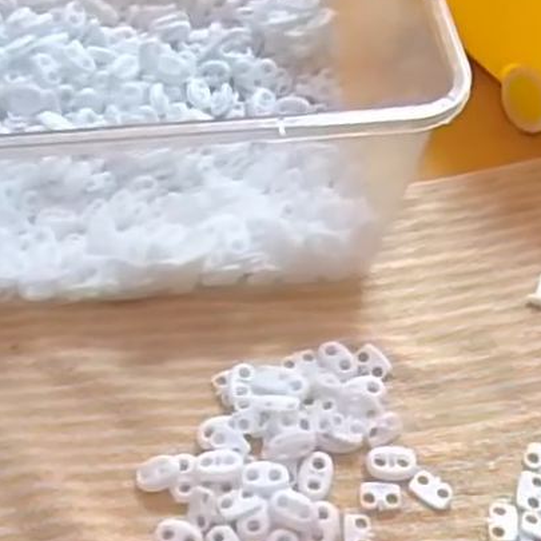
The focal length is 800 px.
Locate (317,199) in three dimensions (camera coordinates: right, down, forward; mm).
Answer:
(24, -37, 421)

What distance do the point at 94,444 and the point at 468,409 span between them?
179 mm

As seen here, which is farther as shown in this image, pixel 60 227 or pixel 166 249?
pixel 60 227

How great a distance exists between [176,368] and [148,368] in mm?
14

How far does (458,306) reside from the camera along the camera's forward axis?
1.376 feet

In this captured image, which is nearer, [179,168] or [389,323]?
[389,323]

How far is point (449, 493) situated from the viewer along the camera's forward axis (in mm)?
360

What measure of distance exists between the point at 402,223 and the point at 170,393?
16.0cm

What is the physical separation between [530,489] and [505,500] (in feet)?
0.04

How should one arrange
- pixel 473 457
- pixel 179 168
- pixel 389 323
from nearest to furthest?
pixel 473 457 < pixel 389 323 < pixel 179 168

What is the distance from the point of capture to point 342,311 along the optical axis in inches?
16.43

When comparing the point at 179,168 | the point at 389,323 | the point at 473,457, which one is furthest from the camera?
the point at 179,168

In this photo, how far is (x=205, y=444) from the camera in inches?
14.52

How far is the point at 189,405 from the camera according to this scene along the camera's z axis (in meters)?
0.39

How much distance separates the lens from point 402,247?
44.2cm

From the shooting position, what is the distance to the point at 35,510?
13.94 inches

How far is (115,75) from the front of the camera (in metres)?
0.48

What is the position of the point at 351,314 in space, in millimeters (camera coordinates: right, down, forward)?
(42, 23, 416)

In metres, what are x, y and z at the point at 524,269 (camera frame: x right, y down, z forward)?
(0.135, -0.001, 0.430)

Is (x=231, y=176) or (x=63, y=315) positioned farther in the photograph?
(x=231, y=176)

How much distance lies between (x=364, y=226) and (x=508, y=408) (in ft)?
0.36

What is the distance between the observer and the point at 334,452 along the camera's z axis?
36.8 centimetres

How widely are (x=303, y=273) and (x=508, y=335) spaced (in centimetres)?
10.9
